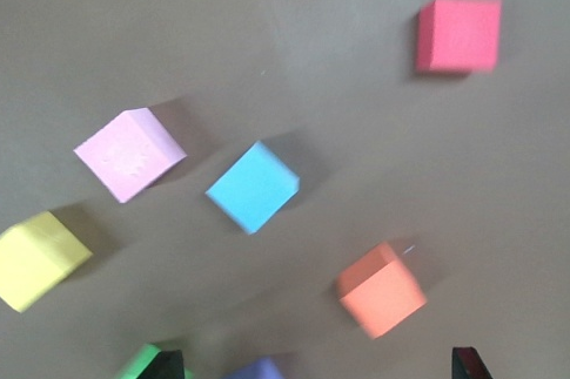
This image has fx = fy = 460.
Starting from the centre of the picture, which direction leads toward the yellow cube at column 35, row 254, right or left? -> Left
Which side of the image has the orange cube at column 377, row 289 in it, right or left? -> Right
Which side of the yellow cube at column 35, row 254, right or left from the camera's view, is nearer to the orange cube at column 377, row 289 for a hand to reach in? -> Right
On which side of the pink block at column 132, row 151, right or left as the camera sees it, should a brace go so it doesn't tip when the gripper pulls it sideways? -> Right
